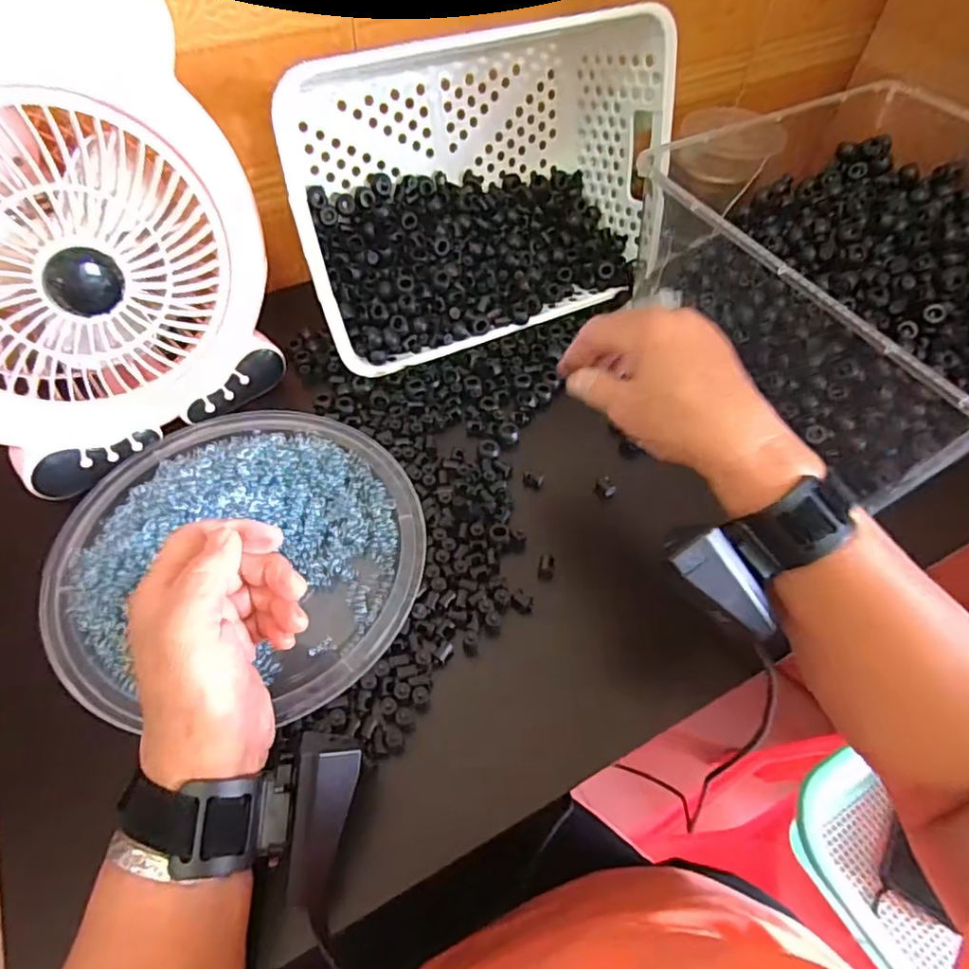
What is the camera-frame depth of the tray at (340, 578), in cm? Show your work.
Opposite edges: (43, 573), (424, 573)
Actual size across the view ≈ 24.8 cm
Size in the image = 424 − 43 = 381 px
Focal length ≈ 590 px
Distance from the camera = focal length × actual size / size in the image = 590 × 24.8 / 381 = 38.4 cm
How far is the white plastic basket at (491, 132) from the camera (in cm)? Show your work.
Opposite edges: (287, 201), (673, 129)
Actual size across the view ≈ 32.2 cm
Size in the image = √((673 − 287)² + (201 − 129)²) = 393 px
Distance from the camera = focal length × actual size / size in the image = 590 × 32.2 / 393 = 48.3 cm
